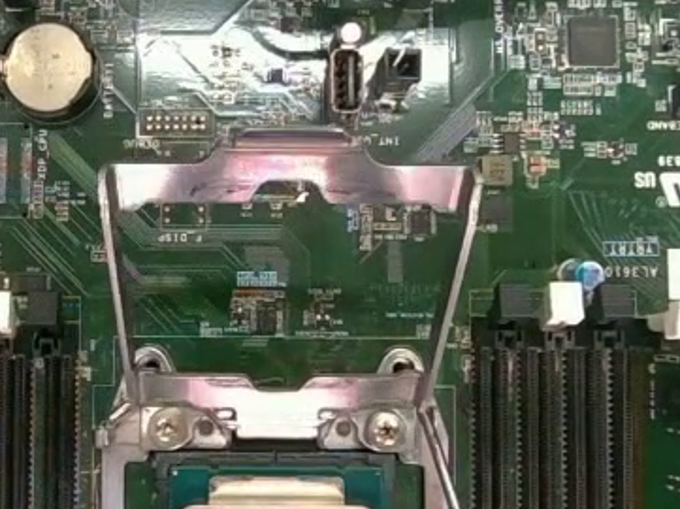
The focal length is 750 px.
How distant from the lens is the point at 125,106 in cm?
16.5

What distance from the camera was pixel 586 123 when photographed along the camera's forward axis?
17.8cm

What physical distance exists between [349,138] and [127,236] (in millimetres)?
53

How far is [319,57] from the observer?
0.171m

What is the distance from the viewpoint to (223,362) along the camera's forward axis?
16.3 cm

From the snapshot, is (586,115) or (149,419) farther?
(586,115)

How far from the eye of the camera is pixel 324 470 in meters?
0.160

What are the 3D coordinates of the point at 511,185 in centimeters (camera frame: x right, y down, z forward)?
(3.8, -1.5, 17.5)

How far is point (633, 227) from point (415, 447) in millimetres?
70

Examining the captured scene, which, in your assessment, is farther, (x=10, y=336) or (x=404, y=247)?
(x=404, y=247)

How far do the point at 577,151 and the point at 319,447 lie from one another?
8.8 centimetres

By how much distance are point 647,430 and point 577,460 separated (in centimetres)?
1.5

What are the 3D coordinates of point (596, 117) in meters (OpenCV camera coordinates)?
(0.057, -0.031, 0.179)

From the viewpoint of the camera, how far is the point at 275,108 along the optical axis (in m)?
0.169

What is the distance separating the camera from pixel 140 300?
16.2 centimetres

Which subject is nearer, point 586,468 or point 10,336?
point 10,336

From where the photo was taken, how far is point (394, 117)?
0.173 metres

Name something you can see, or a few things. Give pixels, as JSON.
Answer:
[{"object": "cpu cover", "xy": [202, 172]}]
